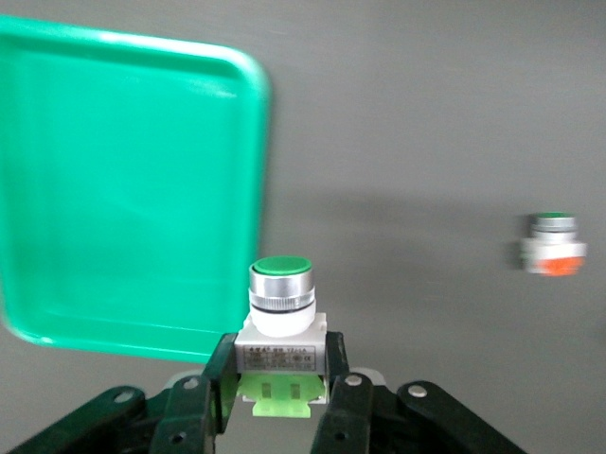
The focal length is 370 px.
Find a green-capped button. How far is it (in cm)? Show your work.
Position in the image: (280, 265)
Edges: (253, 265), (311, 265)
Size in pixels = 311 - 253 = 58 px
True size ≈ 2.4 cm
Depth = focal length · true size / size in pixels = 370 · 2.4 / 58 = 15.3 cm
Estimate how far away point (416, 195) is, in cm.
38.0
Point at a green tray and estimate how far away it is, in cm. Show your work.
Position in the image: (133, 132)
Edges: (107, 351), (137, 35)
Size in pixels = √((137 - 107)² + (351 - 35)²) = 317 px
True size ≈ 32.8 cm
Depth = focal length · true size / size in pixels = 370 · 32.8 / 317 = 38.3 cm
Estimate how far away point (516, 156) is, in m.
0.367
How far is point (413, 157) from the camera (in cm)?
36.7
